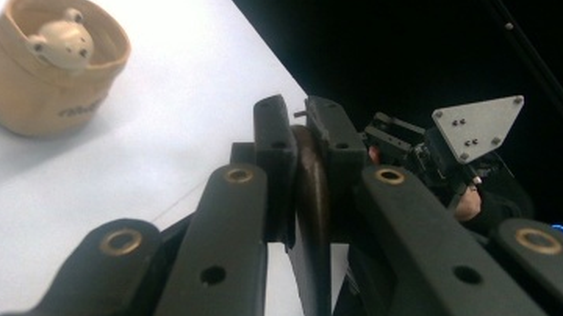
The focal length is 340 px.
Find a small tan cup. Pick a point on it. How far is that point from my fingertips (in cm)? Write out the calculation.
Where the fingertips would meet: pixel (287, 143), depth ≈ 10.8 cm
Small tan cup: pixel (41, 99), depth ≈ 22.0 cm
Ahead = object depth − fingertip depth = 22.0 − 10.8 = 11.2 cm
Right of the fingertips ≈ -15.5 cm
Down from the fingertips ≈ -3.4 cm
Total distance = √(ahead² + right² + down²) = √(11.2² + (-15.5)² + (-3.4)²) = 19.4 cm
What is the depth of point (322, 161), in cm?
9.2
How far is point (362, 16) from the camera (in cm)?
109.8
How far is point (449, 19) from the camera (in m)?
1.031
